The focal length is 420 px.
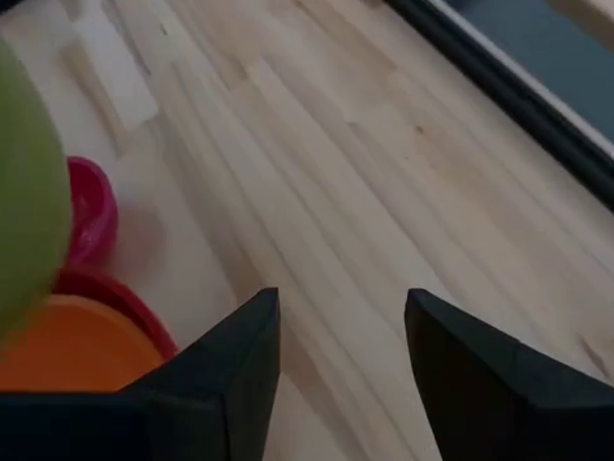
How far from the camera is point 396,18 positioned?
421 millimetres

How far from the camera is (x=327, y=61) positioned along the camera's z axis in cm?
42.0

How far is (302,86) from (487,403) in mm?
388

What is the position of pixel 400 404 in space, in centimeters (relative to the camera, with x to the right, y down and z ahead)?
(6.6, 12.3, 29.8)

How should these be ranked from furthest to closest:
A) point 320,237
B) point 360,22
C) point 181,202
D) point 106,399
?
1. point 360,22
2. point 181,202
3. point 320,237
4. point 106,399

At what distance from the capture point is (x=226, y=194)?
38.7 centimetres

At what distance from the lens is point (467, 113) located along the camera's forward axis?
36.8cm

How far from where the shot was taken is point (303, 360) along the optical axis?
32.1cm

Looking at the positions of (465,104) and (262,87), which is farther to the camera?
(262,87)

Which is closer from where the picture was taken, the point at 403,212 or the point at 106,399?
the point at 106,399

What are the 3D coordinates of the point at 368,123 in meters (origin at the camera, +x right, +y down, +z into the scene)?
(0.056, -0.097, 0.384)

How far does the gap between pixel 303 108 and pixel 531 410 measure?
377 millimetres

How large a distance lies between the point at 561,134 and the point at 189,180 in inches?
12.63

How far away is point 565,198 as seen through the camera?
32.5cm

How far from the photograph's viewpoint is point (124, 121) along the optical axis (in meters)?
0.446

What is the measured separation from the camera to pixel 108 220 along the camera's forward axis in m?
0.350

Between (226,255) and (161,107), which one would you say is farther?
(161,107)

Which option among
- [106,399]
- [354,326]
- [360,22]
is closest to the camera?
[106,399]

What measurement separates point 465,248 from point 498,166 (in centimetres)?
7.7

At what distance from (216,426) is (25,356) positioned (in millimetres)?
284

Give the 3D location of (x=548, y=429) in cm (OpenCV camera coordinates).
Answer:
(3.1, 2.5, 5.4)

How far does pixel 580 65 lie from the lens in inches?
15.09

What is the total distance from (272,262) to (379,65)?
215mm
